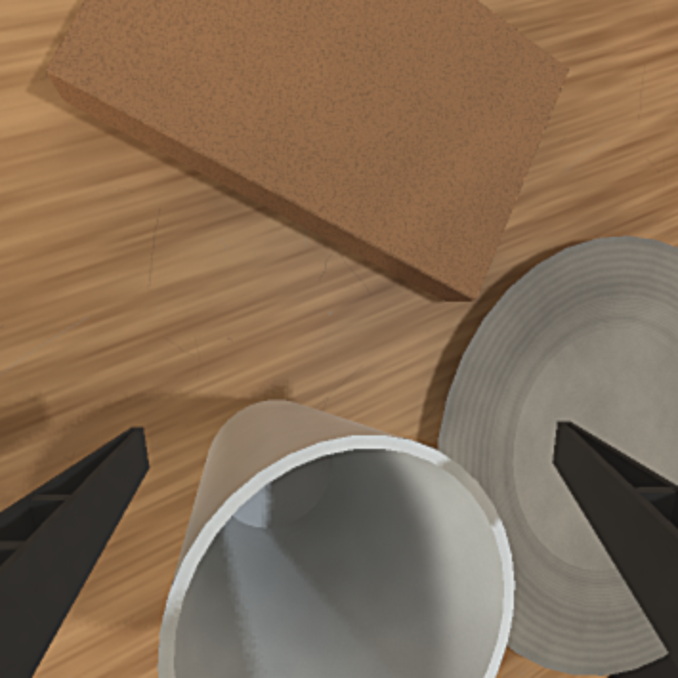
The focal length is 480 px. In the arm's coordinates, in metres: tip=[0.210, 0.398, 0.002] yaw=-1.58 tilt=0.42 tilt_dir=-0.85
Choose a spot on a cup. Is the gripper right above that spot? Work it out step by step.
Cup: pixel (335, 558)
Going straight down, the gripper lands at: (343, 439)
Gap right in the image ≈ 0.014 m
Gap up in the image ≈ -0.062 m
Image right, in the arm's axes = (cos(yaw), sin(yaw)) = (cos(-1.58), sin(-1.58)) = (-0.009, -1.000)
Image up, in the arm's axes = (-sin(yaw), cos(yaw)) = (1.000, -0.009)
Move = gap right × image right + gap up × image up = 0.014 × (-0.009, -1.000) + (-0.062) × (1.000, -0.009) = (-0.062, -0.013) m
New position = tip + move = (0.210, 0.398) + (-0.062, -0.013) = (0.148, 0.385) m
Length of the move = √((-0.062)² + (-0.013)²) = 0.063 m
Lined up (within 0.02 m)? 0.063 ≥ 0.02, so no
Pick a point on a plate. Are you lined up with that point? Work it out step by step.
Plate: pixel (636, 388)
Going straight down, the gripper lands at: (343, 439)
Gap right in the image ≈ 0.204 m
Gap up in the image ≈ -0.016 m (as if seen from straight overhead; perspective puts the point's pixel above the landing spot)
Image right, in the arm's axes = (cos(yaw), sin(yaw)) = (cos(-1.58), sin(-1.58)) = (-0.009, -1.000)
Image up, in the arm's axes = (-sin(yaw), cos(yaw)) = (1.000, -0.009)
Move = gap right × image right + gap up × image up = 0.204 × (-0.009, -1.000) + (-0.016) × (1.000, -0.009) = (-0.018, -0.204) m
New position = tip + move = (0.210, 0.398) + (-0.018, -0.204) = (0.192, 0.194) m
Length of the move = √((-0.018)² + (-0.204)²) = 0.205 m
Lined up (within 0.02 m)? 0.205 ≥ 0.02, so no
